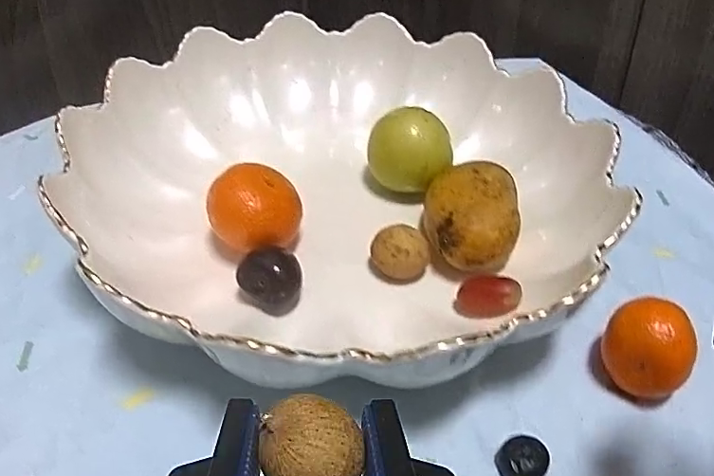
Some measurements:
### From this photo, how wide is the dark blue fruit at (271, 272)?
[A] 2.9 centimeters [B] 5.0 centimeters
[A] 2.9 centimeters

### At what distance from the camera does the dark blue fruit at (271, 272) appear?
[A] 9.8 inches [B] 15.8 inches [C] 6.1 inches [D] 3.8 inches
[A] 9.8 inches

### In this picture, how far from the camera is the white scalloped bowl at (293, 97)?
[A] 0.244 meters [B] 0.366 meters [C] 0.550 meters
[B] 0.366 meters

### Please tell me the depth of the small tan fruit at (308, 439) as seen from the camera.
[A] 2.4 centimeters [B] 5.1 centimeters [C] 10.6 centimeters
[C] 10.6 centimeters

